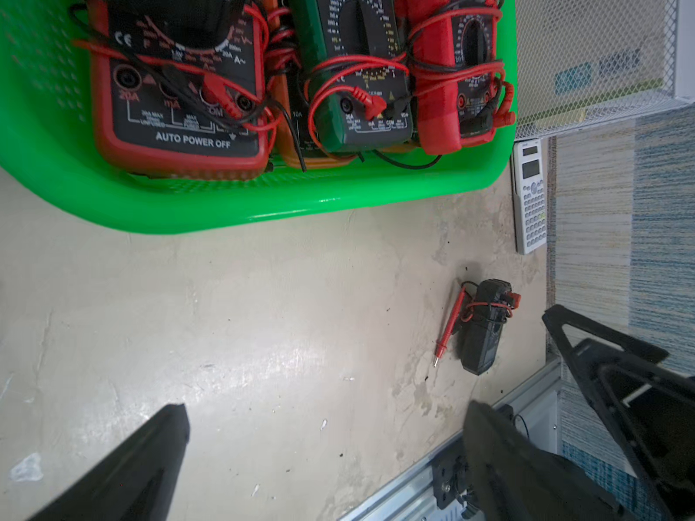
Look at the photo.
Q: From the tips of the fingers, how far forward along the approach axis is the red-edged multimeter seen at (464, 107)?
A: about 192 millimeters
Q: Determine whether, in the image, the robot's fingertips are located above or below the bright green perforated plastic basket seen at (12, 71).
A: below
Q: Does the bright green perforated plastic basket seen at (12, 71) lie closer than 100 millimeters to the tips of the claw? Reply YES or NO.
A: NO
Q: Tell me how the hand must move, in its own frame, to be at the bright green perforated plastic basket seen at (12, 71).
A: left 122 millimeters; up 96 millimeters; forward 68 millimeters
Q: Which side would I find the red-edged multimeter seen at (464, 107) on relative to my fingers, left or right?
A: right
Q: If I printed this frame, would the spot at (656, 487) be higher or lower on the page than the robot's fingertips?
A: lower
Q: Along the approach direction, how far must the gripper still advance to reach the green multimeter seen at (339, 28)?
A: about 164 millimeters
